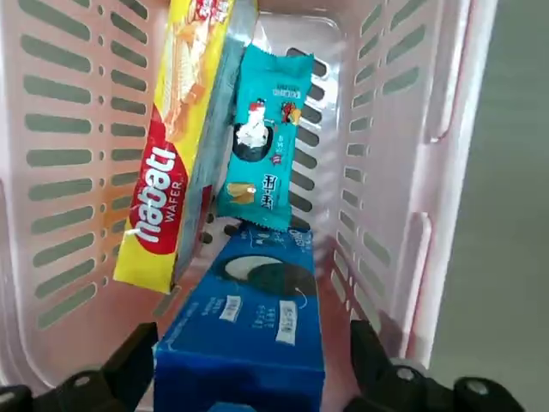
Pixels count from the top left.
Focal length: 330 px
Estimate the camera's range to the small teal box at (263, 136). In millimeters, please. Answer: ~235 millimeters
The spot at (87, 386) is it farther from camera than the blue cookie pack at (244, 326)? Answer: No
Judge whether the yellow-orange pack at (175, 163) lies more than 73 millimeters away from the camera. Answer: Yes
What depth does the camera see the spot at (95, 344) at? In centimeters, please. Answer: ~19.1 centimeters
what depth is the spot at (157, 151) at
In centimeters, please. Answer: ~17.9 centimeters
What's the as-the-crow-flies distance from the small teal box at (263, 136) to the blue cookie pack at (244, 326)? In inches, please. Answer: ~5.7 inches
